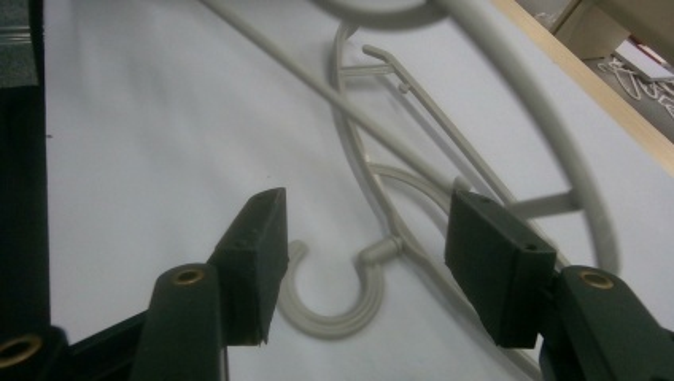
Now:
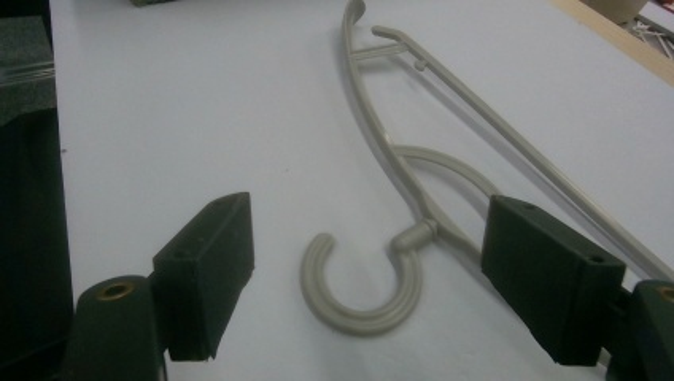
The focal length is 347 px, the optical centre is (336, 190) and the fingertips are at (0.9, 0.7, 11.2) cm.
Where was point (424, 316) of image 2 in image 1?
[382, 324]
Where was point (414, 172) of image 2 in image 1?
[386, 190]
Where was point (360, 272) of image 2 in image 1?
[328, 280]
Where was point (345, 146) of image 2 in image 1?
[326, 160]
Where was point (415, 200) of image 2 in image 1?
[385, 217]
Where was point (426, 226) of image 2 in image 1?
[392, 242]
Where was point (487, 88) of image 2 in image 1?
[462, 116]
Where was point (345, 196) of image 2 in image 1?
[321, 207]
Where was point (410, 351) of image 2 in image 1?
[367, 355]
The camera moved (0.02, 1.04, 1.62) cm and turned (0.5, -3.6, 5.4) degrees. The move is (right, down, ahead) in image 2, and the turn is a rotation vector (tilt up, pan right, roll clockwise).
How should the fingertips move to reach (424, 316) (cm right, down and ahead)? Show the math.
Same point in image 1: (382, 324)
Lens distortion: small
With the camera's turn undone = (382, 324) rotated by (-0.5, 3.6, -5.4) degrees = (417, 323)
Shift in x = 417 − 424 = -7 px, too small to triangulate
Estimated depth ≈ 18.3 cm
Right of the camera = (x − centre x) × depth ÷ focal length = (424 − 336) × 18.3 ÷ 347 = 4.6 cm
Down from the camera = (y − centre y) × depth ÷ focal length = (316 − 190) × 18.3 ÷ 347 = 6.6 cm
Offset = (right, down, depth) − fingertips = (4.6, 6.6, 18.3) − (0.9, 0.7, 11.2) = (3.7, 5.9, 7.1) cm
Would closing now pinch that exact spot? no
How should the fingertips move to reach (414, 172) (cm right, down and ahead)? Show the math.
Same point in image 1: (386, 190)
Lens distortion: small
With the camera's turn undone = (386, 190) rotated by (-0.5, 3.6, -5.4) degrees = (408, 187)
Shift in y = 187 − 172 = 15 px
Pixels from centre = 187 − 190 = -3 px
Depth = (focal length × move down − pixels from centre × move ahead) ÷ shift = (347 × 1.04 − (-3) × 1.62) ÷ 15 = (360.88 − (-4.86)) ÷ 15 = 365.74 ÷ 15 = 24.4 cm
Right of the camera = (x − centre x) × depth ÷ focal length = (414 − 336) × 24.4 ÷ 347 = 5.5 cm
Down from the camera = (y − centre y) × depth ÷ focal length = (172 − 190) × 24.4 ÷ 347 = -1.3 cm
Offset = (right, down, depth) − fingertips = (5.5, -1.3, 24.4) − (0.9, 0.7, 11.2) = (4.6, -2.0, 13.2) cm
Would closing now pinch that exact spot? no
